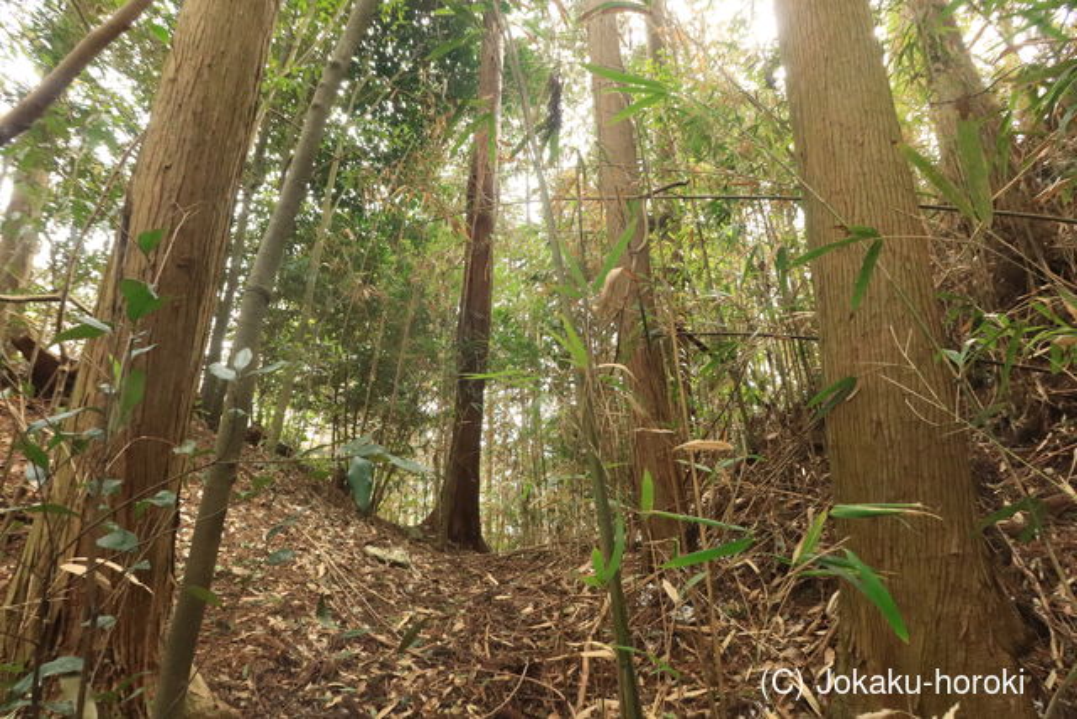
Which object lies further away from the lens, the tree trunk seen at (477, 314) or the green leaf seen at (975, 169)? The tree trunk
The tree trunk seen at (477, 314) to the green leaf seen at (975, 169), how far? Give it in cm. Roughly 395.8 centimeters
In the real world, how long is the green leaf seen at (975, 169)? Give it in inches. Roughly 8.4 inches
